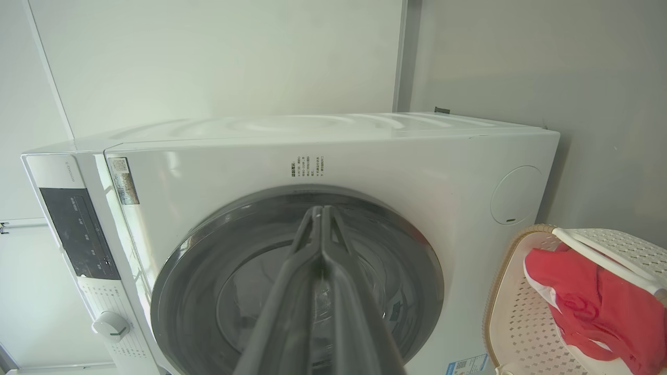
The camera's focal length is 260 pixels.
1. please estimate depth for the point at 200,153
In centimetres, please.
36.0
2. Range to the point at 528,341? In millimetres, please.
471
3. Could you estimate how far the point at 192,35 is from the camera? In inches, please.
32.0
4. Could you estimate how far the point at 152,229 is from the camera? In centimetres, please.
38.6
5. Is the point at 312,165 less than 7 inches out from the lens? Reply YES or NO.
NO
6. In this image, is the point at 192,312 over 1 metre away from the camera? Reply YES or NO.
NO
